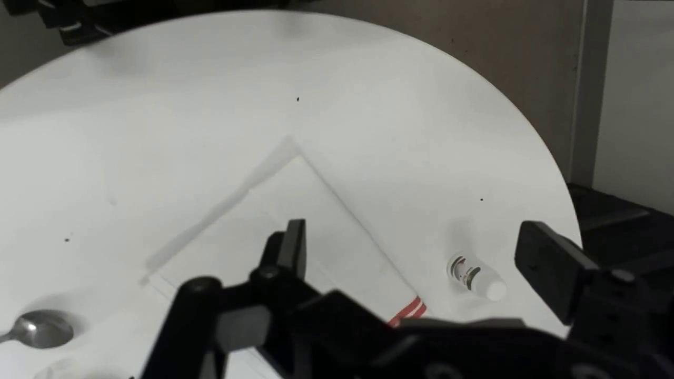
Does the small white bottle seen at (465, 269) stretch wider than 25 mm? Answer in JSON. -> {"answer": true}
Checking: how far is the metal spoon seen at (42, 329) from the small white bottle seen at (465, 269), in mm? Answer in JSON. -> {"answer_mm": 454}
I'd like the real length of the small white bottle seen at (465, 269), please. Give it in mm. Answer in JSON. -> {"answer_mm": 78}
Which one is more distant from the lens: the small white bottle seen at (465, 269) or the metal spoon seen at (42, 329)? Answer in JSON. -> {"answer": "small white bottle"}
